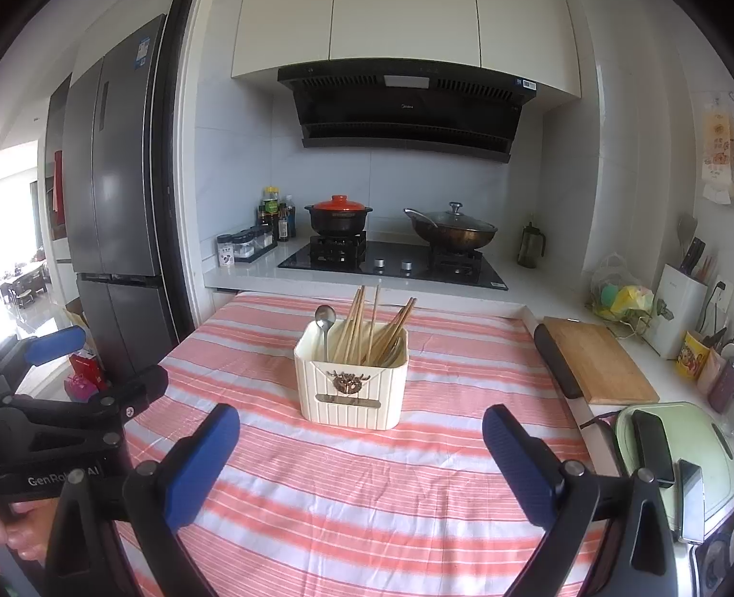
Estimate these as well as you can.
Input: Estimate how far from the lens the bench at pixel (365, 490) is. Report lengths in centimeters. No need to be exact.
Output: 33 centimetres
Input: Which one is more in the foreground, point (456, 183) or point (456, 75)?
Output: point (456, 75)
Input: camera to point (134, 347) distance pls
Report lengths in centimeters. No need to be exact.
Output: 106 centimetres
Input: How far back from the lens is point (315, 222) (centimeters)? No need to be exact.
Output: 106 centimetres
